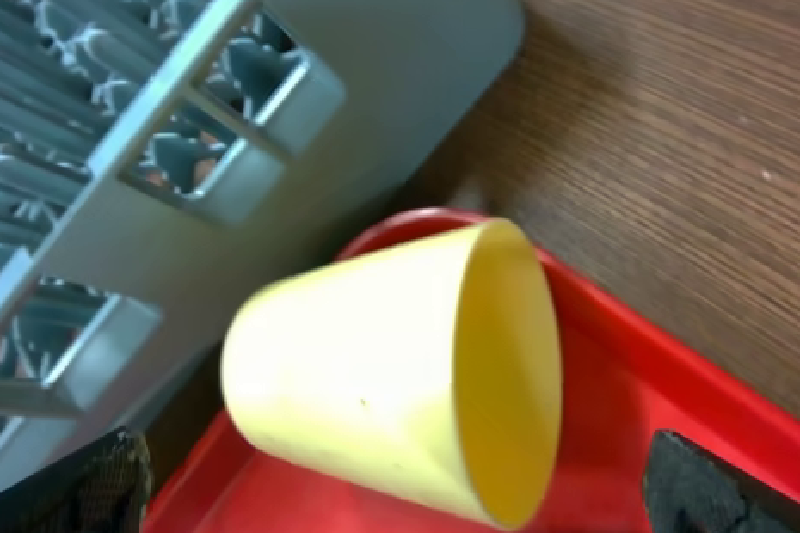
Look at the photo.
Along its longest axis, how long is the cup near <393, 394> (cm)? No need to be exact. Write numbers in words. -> ten centimetres
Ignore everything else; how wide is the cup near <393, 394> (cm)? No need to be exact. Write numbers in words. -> seven centimetres
